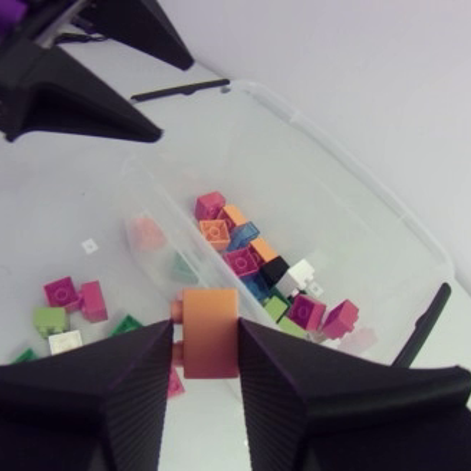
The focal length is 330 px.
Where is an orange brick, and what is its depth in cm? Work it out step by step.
Position in the image: (211, 330)
Endpoints: (204, 287), (205, 378)
Size in the image = √((205 − 204)² + (378 − 287)²) = 91 px
Physical size ≈ 3.0 cm
Distance from the camera = focal length × physical size ÷ size in the image = 330 × 3.0 ÷ 91 = 10.9 cm
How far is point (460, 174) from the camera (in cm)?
41.1
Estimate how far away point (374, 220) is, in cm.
27.9
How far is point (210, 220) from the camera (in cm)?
40.7
